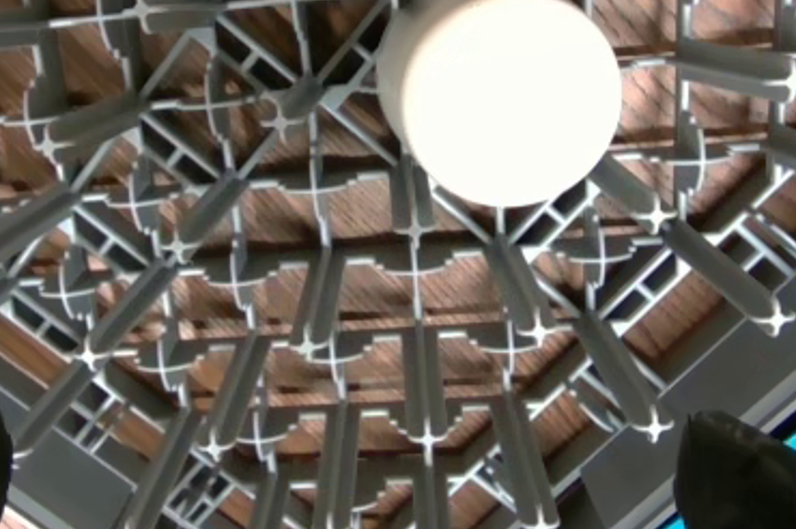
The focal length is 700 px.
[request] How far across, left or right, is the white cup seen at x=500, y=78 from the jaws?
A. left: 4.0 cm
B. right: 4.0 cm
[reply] B.
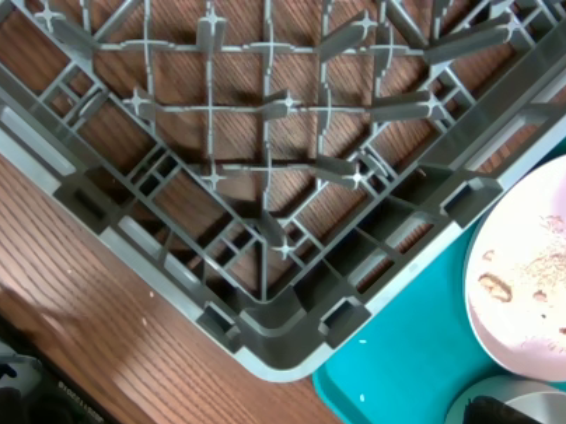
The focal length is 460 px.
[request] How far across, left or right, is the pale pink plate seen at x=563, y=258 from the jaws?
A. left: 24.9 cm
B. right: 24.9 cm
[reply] B.
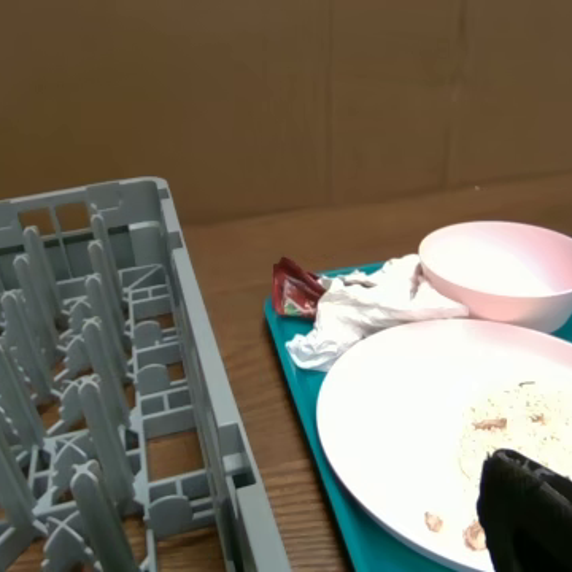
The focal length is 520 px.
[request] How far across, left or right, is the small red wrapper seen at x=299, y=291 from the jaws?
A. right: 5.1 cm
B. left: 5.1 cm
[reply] A.
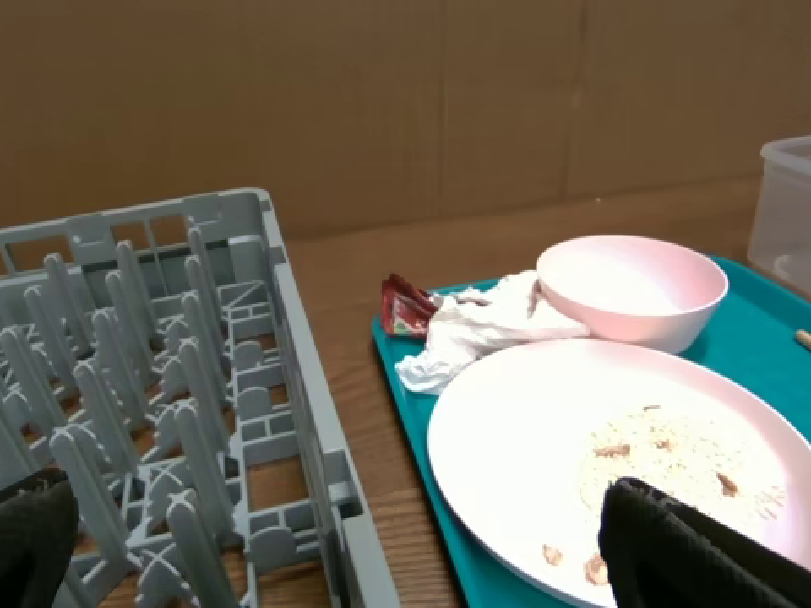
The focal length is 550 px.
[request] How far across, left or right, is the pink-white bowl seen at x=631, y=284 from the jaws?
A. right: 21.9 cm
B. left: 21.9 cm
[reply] A.
